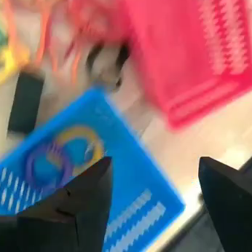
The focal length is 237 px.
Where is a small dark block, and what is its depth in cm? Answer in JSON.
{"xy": [25, 103], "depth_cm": 19.1}
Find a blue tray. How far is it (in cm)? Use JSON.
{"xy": [127, 171], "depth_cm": 26.4}
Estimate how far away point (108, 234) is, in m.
0.250
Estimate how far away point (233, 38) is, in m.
0.239
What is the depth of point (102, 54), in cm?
22.5
